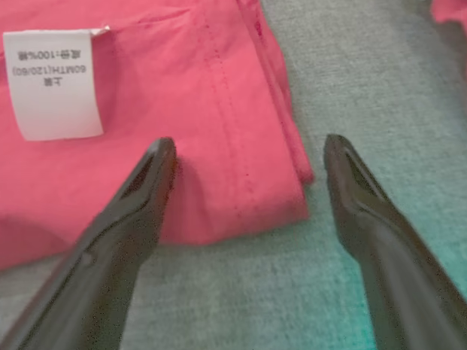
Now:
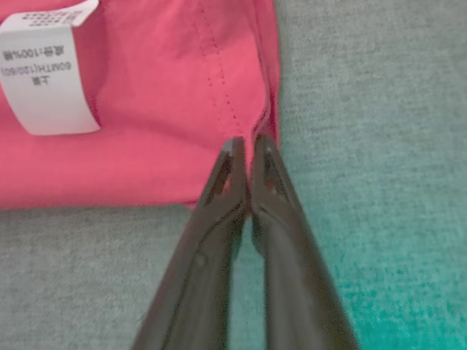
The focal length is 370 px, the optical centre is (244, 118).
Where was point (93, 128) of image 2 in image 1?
moved
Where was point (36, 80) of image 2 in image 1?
moved
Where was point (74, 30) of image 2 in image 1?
moved
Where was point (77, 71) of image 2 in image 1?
moved
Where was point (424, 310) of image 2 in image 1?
out of view
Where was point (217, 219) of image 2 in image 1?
on the gripper
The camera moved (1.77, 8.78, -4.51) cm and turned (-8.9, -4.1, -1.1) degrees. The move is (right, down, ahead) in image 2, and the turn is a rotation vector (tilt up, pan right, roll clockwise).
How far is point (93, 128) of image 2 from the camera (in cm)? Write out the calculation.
Match in image 1: it moved, so can't triangulate
Depth ≈ 11.7 cm
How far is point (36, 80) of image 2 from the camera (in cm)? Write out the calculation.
Match in image 1: it moved, so can't triangulate
Depth ≈ 10.7 cm
